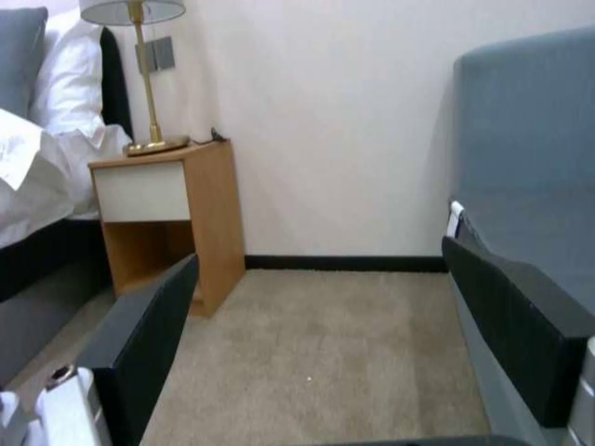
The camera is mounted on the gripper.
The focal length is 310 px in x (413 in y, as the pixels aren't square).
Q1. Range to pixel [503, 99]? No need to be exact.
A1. I'd say 0.81 m.

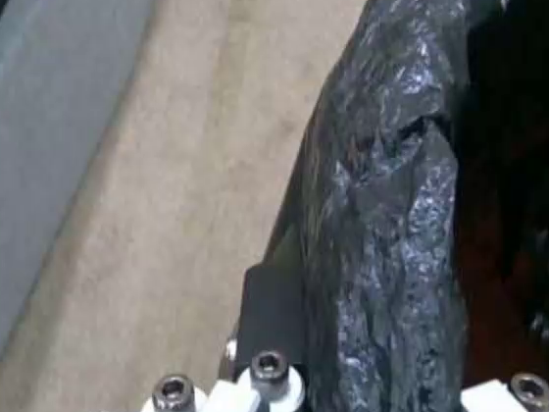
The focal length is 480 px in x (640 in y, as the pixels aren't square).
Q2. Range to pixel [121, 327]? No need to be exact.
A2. I'd say 0.52 m.

